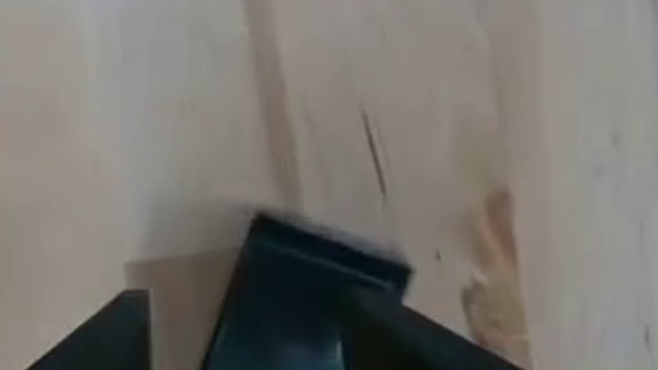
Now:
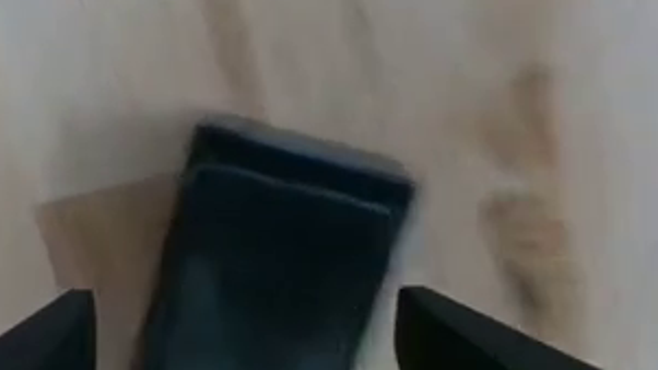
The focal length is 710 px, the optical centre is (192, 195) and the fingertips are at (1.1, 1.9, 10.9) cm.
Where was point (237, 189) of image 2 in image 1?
[281, 263]
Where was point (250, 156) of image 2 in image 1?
[292, 239]
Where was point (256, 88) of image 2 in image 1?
[298, 190]
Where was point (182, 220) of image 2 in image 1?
[238, 283]
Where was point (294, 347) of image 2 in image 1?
out of view
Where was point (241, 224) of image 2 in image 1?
[283, 286]
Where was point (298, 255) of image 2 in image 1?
[322, 313]
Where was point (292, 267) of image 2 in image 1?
[316, 322]
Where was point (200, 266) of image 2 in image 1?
[248, 319]
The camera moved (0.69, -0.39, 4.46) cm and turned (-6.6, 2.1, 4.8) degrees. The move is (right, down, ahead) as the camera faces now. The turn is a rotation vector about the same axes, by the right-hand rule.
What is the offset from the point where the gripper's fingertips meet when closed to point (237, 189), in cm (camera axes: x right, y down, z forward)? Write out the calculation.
In image 1: (281, 263)
Lens distortion: small, but the point shifts too little to triangulate reliably
Depth ≈ 10.6 cm
Right of the camera = (x − centre x) × depth / focal length = (237 − 192) × 10.6 / 710 = 0.7 cm
Down from the camera = (y − centre y) × depth / focal length = (189 − 195) × 10.6 / 710 = -0.1 cm
From the fingertips = (right, down, depth) − fingertips = (0.7, -0.1, 10.6) − (1.1, 1.9, 10.9) = (-0.4, -2.0, -0.3) cm
Would closing now pinch that exact spot? no
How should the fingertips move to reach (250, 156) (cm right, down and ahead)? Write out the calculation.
In image 1: (292, 239)
Lens distortion: small
Without the rotation = (292, 239) rotated by (6.6, -2.1, -4.8) degrees = (265, 150)
Shift in x = 265 − 250 = 15 px
Pixels from centre = 265 − 192 = 73 px
Depth = (focal length × move right − pixels from centre × move ahead) / shift = (710 × 0.69 − 73 × 4.46) / 15 = (489.9 − 325.58) / 15 = 164.32 / 15 = 11.0 cm
Right of the camera = (x − centre x) × depth / focal length = (250 − 192) × 11.0 / 710 = 0.9 cm
Down from the camera = (y − centre y) × depth / focal length = (156 − 195) × 11.0 / 710 = -0.6 cm
From the fingertips = (right, down, depth) − fingertips = (0.9, -0.6, 11.0) − (1.1, 1.9, 10.9) = (-0.2, -2.5, 0.1) cm
Would closing now pinch that exact spot? no
